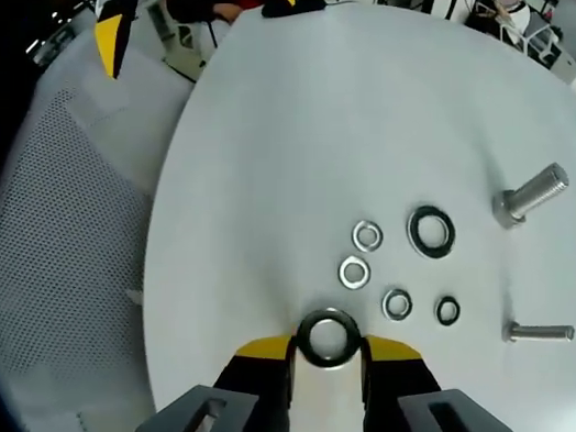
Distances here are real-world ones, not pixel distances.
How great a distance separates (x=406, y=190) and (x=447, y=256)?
0.170ft

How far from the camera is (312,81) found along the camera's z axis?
0.19m

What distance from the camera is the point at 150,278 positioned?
14.3cm

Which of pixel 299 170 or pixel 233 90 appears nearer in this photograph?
pixel 299 170

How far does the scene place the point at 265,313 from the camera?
0.408 feet

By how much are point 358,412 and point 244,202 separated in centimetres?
15.0

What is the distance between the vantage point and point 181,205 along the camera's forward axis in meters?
0.16

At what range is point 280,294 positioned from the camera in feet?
0.42

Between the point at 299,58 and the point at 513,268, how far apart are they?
28.0cm

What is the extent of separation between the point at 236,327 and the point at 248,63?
0.26 meters

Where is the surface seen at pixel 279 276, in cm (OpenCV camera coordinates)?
(-0.5, 3.5, 13.2)

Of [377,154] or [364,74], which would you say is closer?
[377,154]

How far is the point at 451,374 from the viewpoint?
0.300ft

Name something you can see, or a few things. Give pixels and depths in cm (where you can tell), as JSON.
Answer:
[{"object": "large bolt", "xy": [531, 196]}, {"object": "large washer", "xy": [430, 231], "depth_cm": 12.8}, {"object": "thin small bolt", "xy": [540, 332]}]

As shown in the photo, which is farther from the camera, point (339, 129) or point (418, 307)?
point (339, 129)

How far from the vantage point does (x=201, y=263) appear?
0.14 meters

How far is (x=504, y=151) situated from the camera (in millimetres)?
143

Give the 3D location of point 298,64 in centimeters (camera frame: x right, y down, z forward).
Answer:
(0.6, -16.0, 20.9)
